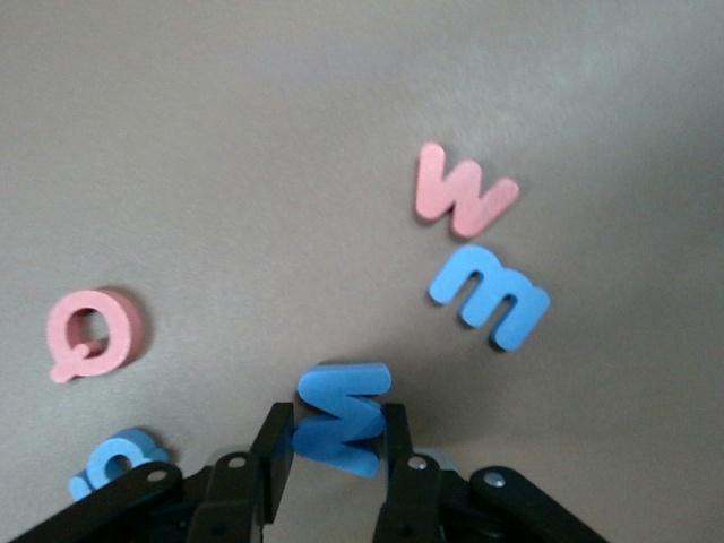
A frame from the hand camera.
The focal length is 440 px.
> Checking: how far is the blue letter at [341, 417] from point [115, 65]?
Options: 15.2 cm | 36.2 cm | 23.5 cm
15.2 cm
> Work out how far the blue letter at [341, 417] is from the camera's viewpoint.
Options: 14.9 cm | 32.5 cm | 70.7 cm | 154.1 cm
14.9 cm
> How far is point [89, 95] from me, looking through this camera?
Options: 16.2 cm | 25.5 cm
16.2 cm
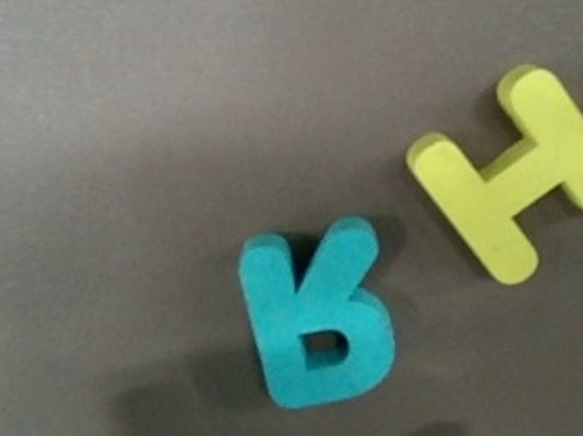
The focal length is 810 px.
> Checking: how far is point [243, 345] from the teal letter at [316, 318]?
1.9 cm.
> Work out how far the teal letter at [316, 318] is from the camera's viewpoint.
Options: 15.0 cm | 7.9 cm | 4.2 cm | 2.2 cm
15.0 cm
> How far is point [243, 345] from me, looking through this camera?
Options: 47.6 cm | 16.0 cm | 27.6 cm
16.0 cm
